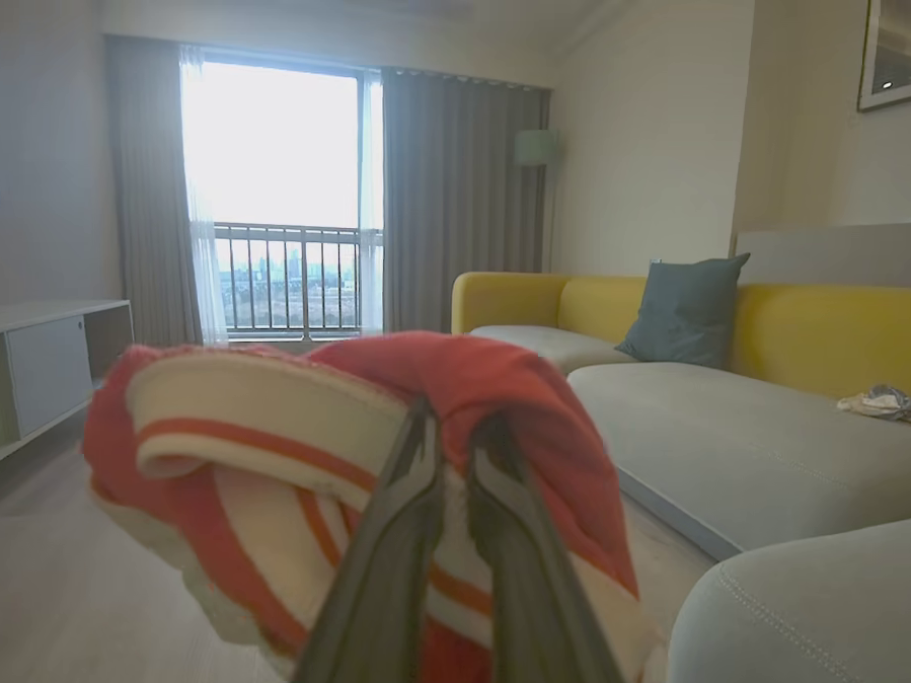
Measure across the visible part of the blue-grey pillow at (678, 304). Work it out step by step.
Actual span ≈ 35.6 cm
Edge pixels: (643, 297), (734, 315)
Span in pixels = √((734 - 643)² + (315 - 297)²) = 93 px
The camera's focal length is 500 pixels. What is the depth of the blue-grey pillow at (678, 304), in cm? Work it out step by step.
Distance = focal length × actual span / span in pixels = 500 × 35.6 / 93 = 191.4 cm
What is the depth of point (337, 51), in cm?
305.5
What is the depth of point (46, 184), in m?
2.142
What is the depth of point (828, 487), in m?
0.873
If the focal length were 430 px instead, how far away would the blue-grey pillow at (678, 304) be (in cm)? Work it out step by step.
Distance = focal length × actual span / span in pixels = 430 × 35.6 / 93 = 164.6 cm
